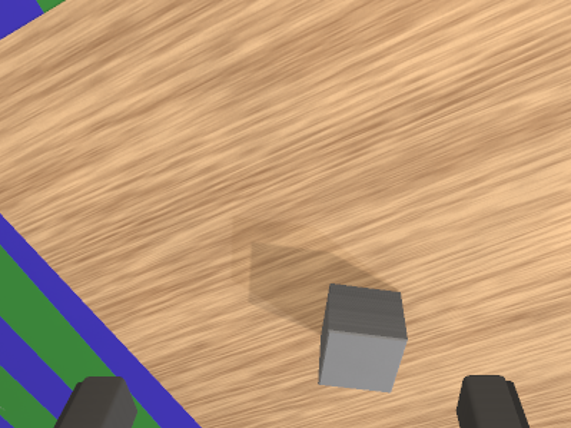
Query: State the lateral offset of the block with respect to the gripper tips.
Result: 1.9 centimetres right
Query: By how much, and which way, is point 16,322 off to the side of the gripper?
(A) 14.2 centimetres left
(B) 14.2 centimetres right
Result: (A) 14.2 centimetres left
Query: Would a 13 centimetres advance of the TCP along its approach vector fall short of the block?
(A) No
(B) Yes
Result: (A) No
Query: how far do the fingers have to go forward to get to point 16,322
(A) 6.0 centimetres
(B) 17.0 centimetres
(C) 10.1 centimetres
(D) 28.5 centimetres
Result: (C) 10.1 centimetres
